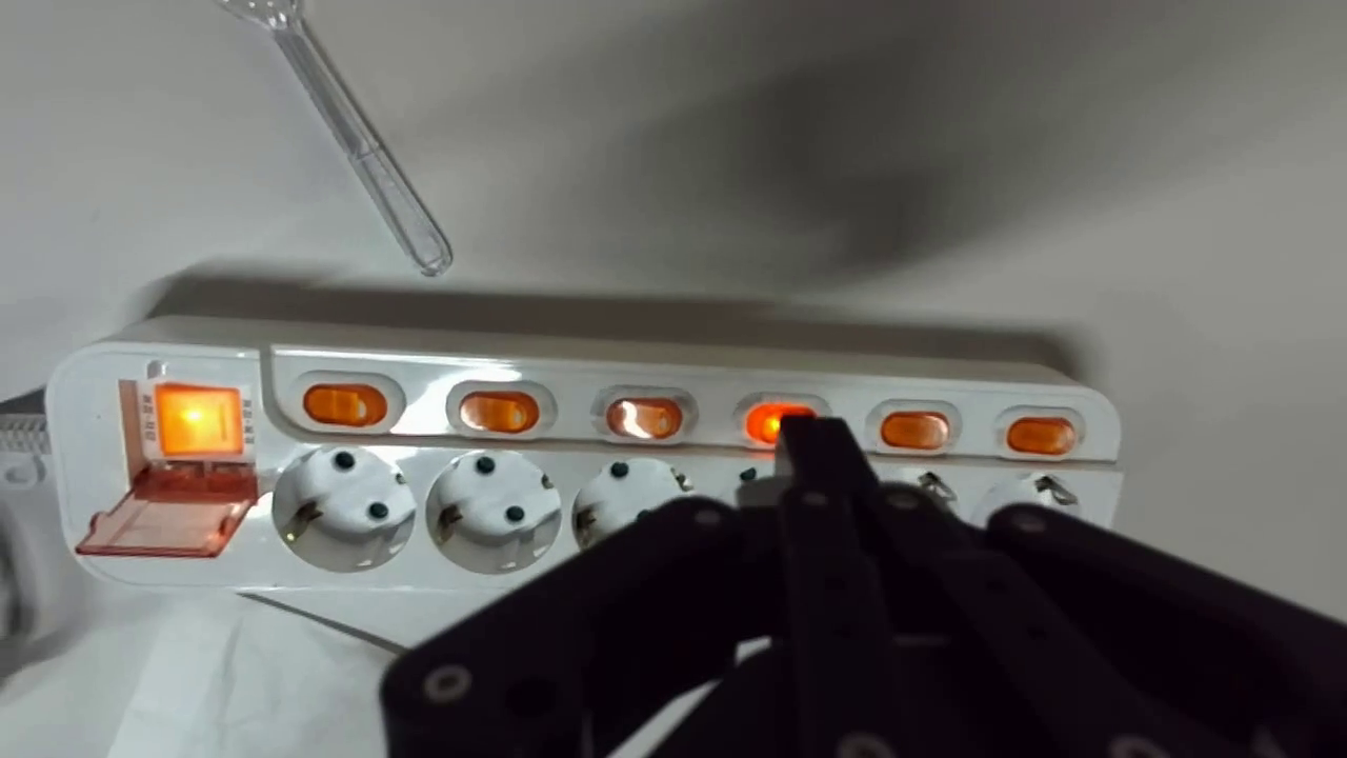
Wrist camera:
1. the main switch seen at x=197, y=420, width
0.9 in.
2. Depth estimate for the main switch seen at x=197, y=420, please.
(A) 4.3 in
(B) 8.3 in
(B) 8.3 in
